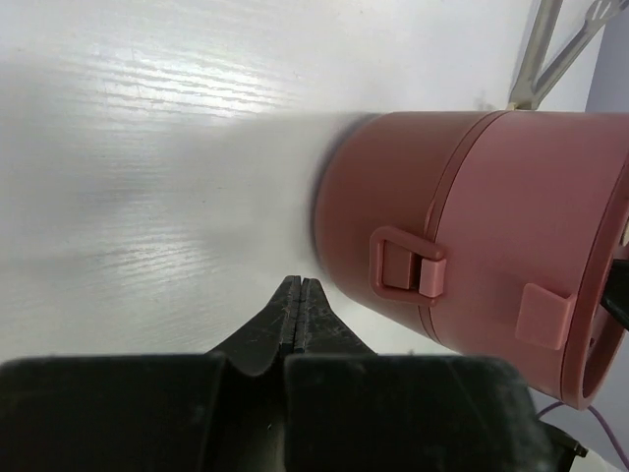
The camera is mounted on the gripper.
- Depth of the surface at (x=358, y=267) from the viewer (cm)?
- 22.2 centimetres.
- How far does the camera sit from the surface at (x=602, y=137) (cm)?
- 14.5 centimetres.
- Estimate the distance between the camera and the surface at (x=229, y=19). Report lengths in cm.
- 18.6 centimetres.
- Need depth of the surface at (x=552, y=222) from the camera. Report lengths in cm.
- 14.5 centimetres.
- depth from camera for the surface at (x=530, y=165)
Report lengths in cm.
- 15.6 centimetres.
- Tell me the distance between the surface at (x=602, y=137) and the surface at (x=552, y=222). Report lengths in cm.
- 3.8 centimetres.
